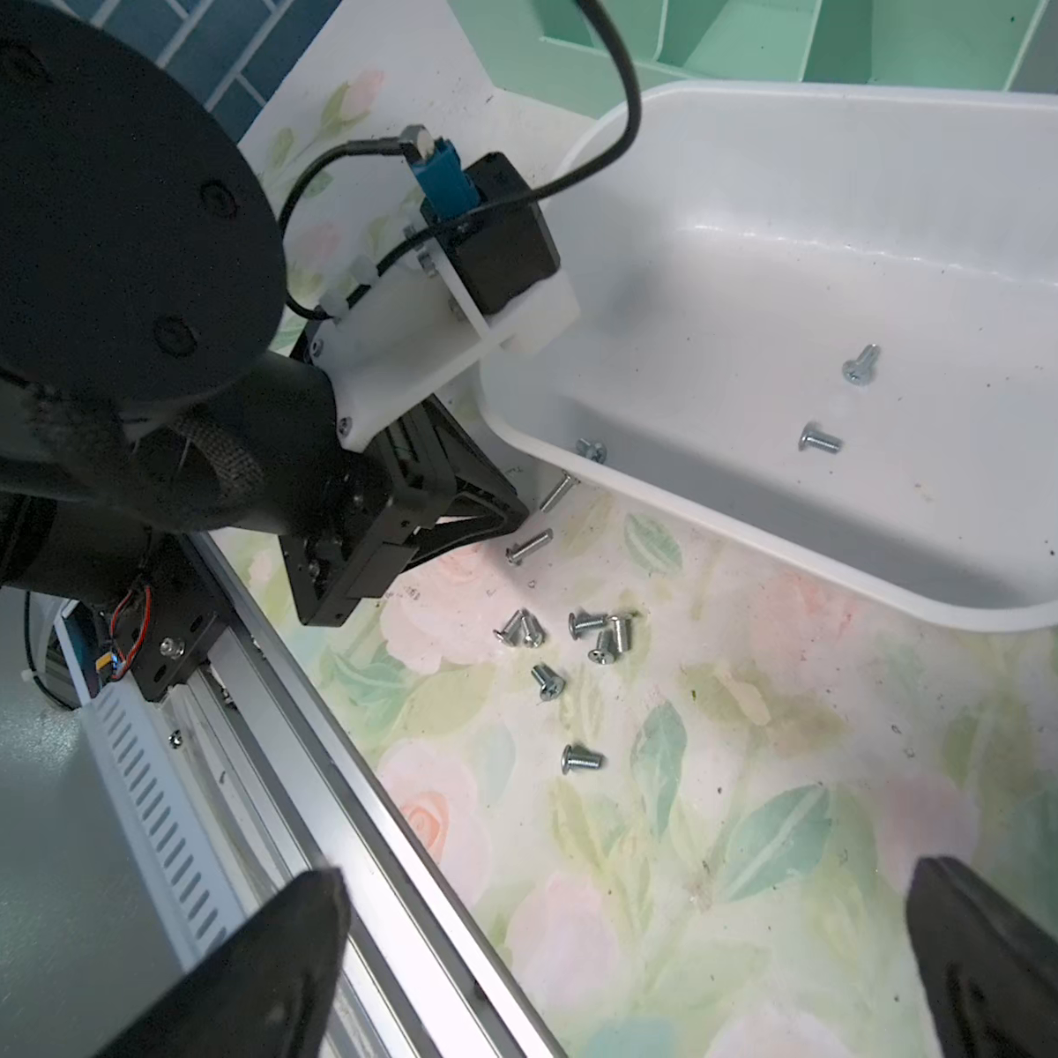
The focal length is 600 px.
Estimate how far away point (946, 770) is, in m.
0.211
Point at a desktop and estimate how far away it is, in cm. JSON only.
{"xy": [764, 825], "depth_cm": 22.7}
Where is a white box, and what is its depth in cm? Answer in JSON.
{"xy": [1038, 302], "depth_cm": 23.8}
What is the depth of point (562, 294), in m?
0.199
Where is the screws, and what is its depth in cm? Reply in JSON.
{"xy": [600, 642], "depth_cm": 26.7}
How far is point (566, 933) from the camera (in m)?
0.244
